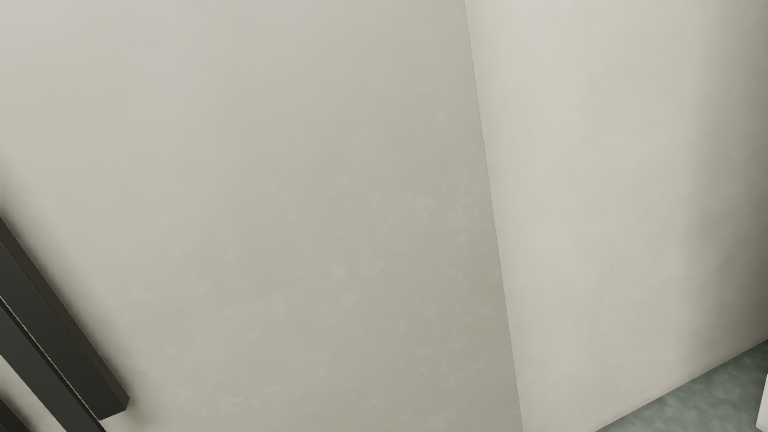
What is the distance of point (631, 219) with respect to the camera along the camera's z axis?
106.2cm

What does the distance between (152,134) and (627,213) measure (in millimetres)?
1091

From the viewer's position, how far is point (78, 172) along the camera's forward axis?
524 mm

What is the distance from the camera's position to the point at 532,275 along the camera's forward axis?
101.9cm

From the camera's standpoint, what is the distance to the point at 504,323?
2.829 feet

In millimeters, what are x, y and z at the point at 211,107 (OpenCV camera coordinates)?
(-238, -150, 547)

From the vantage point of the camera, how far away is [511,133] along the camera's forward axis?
858 mm

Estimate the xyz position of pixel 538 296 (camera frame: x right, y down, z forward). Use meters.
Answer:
(0.409, 0.213, 1.051)

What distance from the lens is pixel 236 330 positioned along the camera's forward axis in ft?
2.203

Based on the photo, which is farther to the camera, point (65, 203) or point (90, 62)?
point (65, 203)

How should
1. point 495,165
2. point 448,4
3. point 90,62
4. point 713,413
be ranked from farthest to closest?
point 713,413, point 495,165, point 448,4, point 90,62

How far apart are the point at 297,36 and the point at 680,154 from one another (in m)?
1.022

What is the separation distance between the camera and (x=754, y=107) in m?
1.063

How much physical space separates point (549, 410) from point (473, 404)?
1.545ft

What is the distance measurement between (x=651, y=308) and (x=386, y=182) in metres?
1.046

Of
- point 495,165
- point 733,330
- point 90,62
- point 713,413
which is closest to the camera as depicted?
point 90,62

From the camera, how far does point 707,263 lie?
1.231 meters

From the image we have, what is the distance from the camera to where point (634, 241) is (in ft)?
3.590

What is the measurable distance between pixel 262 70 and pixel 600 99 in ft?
2.459

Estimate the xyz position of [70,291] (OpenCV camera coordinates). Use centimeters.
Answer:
(-45.1, 10.9, 57.0)

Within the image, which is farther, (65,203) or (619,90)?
(619,90)

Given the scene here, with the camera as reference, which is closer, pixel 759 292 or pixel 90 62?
pixel 90 62

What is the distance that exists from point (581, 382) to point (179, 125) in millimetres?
1303
